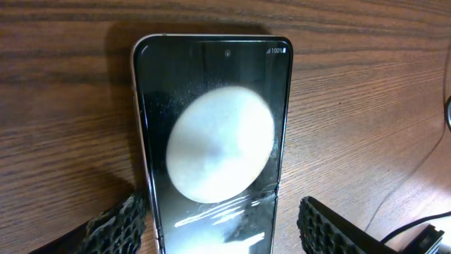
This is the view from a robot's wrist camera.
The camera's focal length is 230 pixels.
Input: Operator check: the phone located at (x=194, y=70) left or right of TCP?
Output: Easy: left.
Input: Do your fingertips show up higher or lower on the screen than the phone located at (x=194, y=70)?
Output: The fingertips are lower in the image.
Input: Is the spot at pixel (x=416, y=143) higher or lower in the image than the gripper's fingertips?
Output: In the image, the spot at pixel (x=416, y=143) appears higher than the gripper's fingertips.
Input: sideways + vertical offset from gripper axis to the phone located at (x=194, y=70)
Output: Go 10 mm left and 54 mm up.
